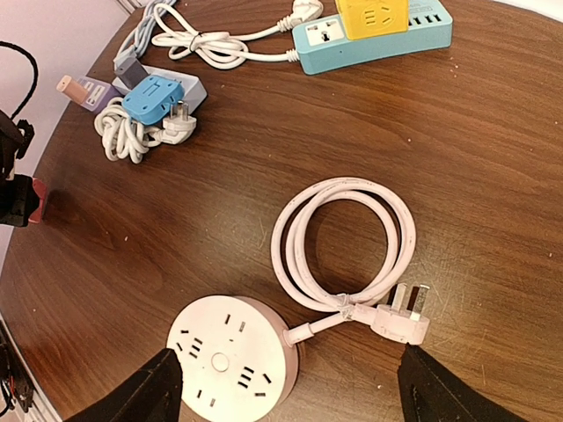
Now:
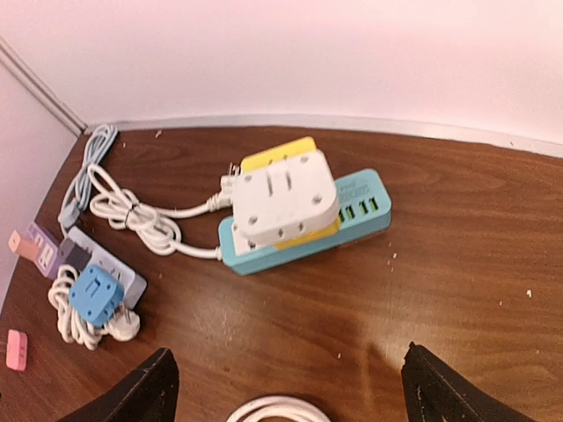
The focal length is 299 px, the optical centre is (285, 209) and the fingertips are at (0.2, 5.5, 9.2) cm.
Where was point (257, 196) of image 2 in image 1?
out of view
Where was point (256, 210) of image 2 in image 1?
out of view
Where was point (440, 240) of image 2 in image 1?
[497, 63]
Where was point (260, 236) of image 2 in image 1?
out of view
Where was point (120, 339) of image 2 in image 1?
[172, 141]
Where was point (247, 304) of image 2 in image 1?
[315, 97]
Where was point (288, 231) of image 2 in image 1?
out of view
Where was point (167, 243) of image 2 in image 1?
[234, 55]
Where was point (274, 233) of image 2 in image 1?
out of view
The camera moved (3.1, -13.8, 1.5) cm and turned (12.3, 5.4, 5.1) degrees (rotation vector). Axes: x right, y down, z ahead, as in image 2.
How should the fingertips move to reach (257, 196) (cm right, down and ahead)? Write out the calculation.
Same point in image 1: out of view, so can't triangulate
Depth ≈ 18.7 cm
Right of the camera = (x − centre x) × depth / focal length = (257 − 285) × 18.7 / 299 = -1.8 cm
Down from the camera = (y − centre y) × depth / focal length = (196 − 209) × 18.7 / 299 = -0.8 cm
Offset = (right, down, depth) − fingertips = (-1.8, -0.8, 18.7) − (0.2, 5.5, 9.2) = (-2.0, -6.3, 9.5) cm
Between the fingers? no
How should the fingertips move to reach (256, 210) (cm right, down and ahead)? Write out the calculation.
Same point in image 1: out of view, so can't triangulate
Depth ≈ 18.2 cm
Right of the camera = (x − centre x) × depth / focal length = (256 − 285) × 18.2 / 299 = -1.8 cm
Down from the camera = (y − centre y) × depth / focal length = (210 − 209) × 18.2 / 299 = 0.1 cm
Offset = (right, down, depth) − fingertips = (-1.8, 0.1, 18.2) − (0.2, 5.5, 9.2) = (-2.0, -5.4, 9.0) cm
Between the fingers? no
